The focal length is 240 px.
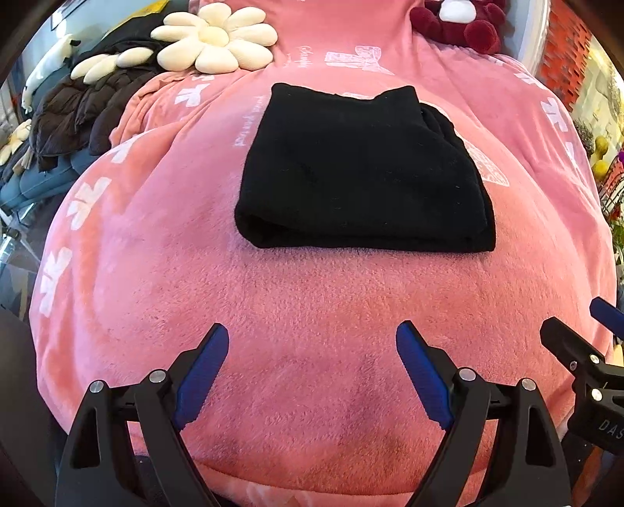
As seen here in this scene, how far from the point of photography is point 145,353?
0.135 metres

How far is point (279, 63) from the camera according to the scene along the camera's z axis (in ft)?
2.068

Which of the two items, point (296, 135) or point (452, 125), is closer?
point (296, 135)

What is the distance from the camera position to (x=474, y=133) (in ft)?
1.053

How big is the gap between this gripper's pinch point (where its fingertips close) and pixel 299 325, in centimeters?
1.6

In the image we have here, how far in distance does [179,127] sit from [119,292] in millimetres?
350

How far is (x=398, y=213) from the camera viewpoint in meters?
0.148

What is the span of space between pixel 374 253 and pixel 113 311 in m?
0.223

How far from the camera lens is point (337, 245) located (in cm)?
16.7

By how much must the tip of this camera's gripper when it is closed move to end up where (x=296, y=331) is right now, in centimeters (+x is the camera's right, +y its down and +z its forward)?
(-1.0, 0.7, 1.1)

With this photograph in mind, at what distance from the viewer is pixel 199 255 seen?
172 mm

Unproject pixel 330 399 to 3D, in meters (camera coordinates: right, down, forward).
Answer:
(0.010, 0.078, 0.121)

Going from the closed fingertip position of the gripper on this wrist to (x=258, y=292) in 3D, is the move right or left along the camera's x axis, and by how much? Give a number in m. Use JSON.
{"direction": "left", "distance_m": 0.035}

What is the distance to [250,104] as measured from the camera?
1.106 ft

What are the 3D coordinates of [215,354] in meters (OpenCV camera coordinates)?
(-0.043, 0.041, 0.096)

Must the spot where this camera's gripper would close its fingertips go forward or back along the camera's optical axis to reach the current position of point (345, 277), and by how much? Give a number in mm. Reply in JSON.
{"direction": "forward", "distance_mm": 28}

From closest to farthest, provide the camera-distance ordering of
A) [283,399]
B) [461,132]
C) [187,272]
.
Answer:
1. [283,399]
2. [187,272]
3. [461,132]

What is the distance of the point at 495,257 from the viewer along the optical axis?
16.7cm

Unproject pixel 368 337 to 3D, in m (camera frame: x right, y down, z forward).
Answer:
(0.034, 0.046, 0.139)

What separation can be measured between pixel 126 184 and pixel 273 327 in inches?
13.77

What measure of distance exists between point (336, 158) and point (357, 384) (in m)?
0.148

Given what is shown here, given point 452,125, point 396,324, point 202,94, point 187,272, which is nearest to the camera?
point 396,324

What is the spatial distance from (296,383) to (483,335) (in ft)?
0.440

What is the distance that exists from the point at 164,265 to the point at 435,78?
87.9cm

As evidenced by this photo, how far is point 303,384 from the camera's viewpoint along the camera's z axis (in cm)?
12.6

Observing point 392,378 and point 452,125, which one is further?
point 452,125
